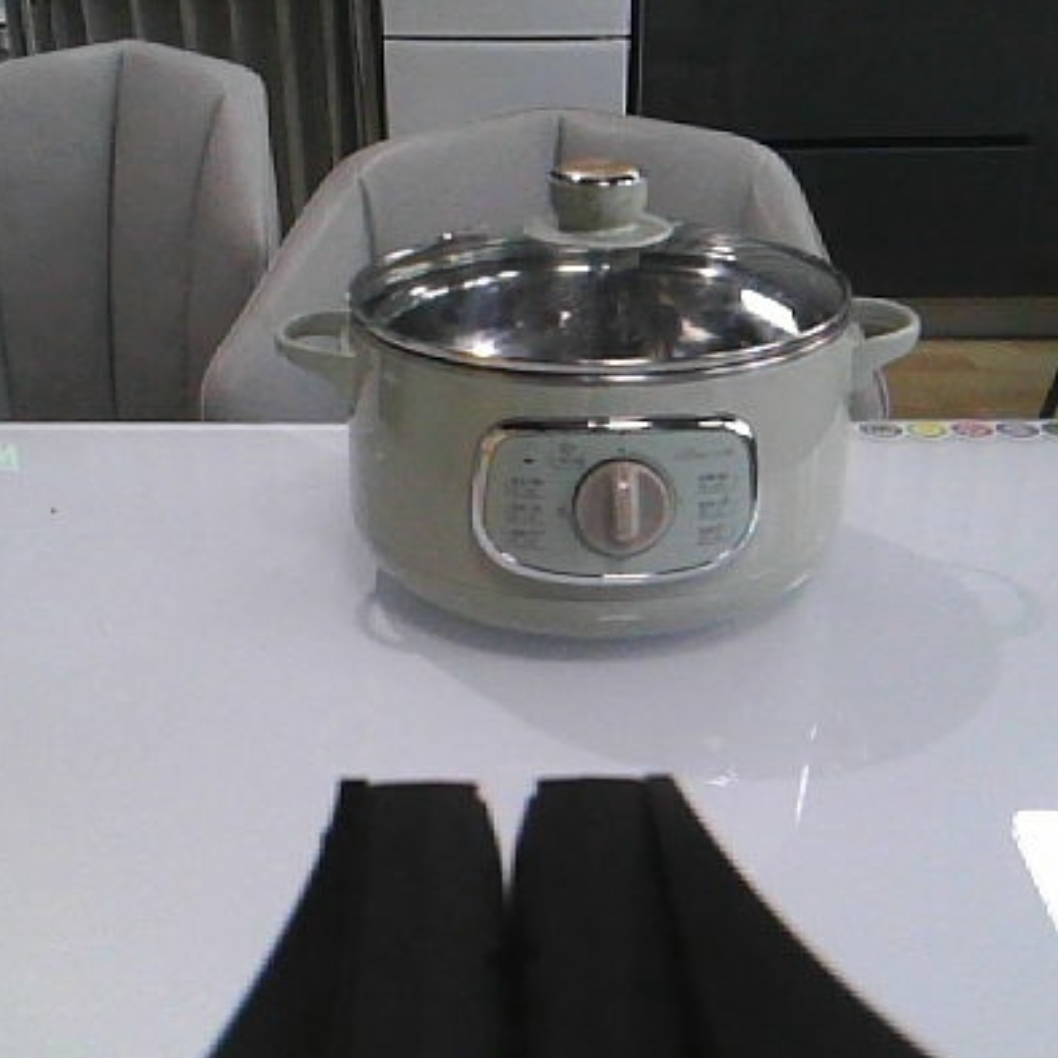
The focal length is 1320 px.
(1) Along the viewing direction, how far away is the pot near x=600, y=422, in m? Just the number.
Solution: 0.535
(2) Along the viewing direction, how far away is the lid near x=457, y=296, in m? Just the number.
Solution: 0.666
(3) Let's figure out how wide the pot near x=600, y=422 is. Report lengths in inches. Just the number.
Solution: 9.7
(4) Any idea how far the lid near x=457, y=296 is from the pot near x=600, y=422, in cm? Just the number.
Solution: 16.2
